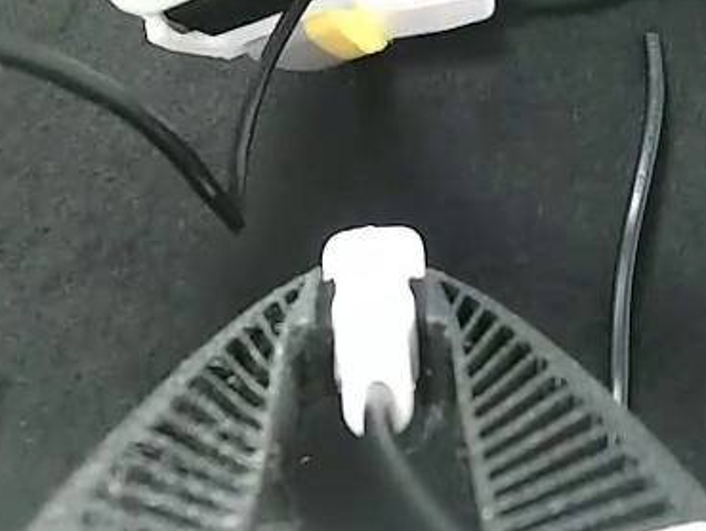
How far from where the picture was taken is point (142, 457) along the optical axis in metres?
0.10

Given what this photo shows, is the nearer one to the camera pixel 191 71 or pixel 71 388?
pixel 71 388

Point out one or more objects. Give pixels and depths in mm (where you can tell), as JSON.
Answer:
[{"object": "gripped plug", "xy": [373, 323], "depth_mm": 126}, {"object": "black cord", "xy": [416, 503]}]

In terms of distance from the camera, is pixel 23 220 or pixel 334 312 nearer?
pixel 334 312

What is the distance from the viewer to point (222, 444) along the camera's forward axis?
0.332 ft

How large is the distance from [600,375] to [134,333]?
0.413 feet

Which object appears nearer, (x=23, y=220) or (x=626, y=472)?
(x=626, y=472)

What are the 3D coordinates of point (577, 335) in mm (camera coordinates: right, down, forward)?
(61, 19, 234)

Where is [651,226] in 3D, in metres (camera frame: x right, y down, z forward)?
(0.085, -0.011, 0.241)

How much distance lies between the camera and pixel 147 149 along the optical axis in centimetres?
26.1

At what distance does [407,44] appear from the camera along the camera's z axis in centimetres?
26.5

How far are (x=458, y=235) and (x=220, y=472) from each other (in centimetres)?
15.7

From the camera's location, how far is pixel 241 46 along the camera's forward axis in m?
0.23

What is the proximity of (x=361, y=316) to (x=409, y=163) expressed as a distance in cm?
13.2

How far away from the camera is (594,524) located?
0.09m

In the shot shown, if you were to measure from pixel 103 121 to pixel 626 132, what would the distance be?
0.16 meters

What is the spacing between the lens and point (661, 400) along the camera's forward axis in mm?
227

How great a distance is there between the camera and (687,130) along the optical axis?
0.25 m
